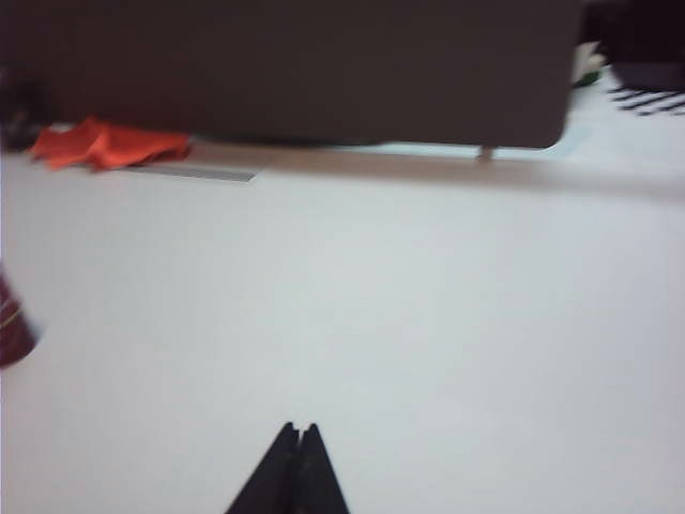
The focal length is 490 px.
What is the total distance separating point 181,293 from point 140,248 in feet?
0.373

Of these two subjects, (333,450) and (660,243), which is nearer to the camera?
(333,450)

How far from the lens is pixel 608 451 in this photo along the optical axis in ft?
0.975

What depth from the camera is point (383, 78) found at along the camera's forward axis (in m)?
0.685

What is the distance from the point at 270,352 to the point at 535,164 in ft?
1.660

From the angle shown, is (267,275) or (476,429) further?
(267,275)

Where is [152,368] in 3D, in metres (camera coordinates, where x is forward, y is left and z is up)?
(0.373, 0.150, -0.087)

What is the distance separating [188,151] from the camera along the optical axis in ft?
2.648

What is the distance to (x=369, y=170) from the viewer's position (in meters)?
0.710

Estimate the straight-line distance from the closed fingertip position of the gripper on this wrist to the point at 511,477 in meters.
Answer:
0.235

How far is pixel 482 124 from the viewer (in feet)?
2.240

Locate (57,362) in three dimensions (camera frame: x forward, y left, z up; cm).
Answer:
(38.5, 22.9, -8.4)

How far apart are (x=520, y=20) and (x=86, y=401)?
0.611 meters

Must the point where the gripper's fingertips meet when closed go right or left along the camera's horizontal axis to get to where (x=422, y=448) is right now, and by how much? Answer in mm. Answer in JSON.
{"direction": "right", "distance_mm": 55}

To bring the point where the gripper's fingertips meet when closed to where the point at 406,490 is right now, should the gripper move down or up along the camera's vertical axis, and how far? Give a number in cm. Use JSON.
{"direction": "down", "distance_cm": 9.8}

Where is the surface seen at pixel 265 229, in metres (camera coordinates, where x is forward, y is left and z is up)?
(0.563, 0.096, 0.030)

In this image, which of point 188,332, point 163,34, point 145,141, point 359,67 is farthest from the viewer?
point 145,141

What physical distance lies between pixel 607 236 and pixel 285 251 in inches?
13.53

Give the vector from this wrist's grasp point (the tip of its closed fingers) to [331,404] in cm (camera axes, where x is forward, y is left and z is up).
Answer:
(24.2, 0.3, -6.6)

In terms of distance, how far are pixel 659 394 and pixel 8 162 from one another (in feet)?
3.082

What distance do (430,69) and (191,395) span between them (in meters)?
0.520

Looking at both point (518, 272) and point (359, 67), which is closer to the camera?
point (518, 272)

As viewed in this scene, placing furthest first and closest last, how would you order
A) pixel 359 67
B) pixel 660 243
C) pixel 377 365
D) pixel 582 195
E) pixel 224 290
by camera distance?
1. pixel 359 67
2. pixel 582 195
3. pixel 660 243
4. pixel 224 290
5. pixel 377 365

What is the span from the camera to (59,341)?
40.7 cm

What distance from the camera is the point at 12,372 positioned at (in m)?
0.377

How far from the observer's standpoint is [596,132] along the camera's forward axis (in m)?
0.811

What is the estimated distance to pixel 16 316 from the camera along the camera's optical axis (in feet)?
1.255
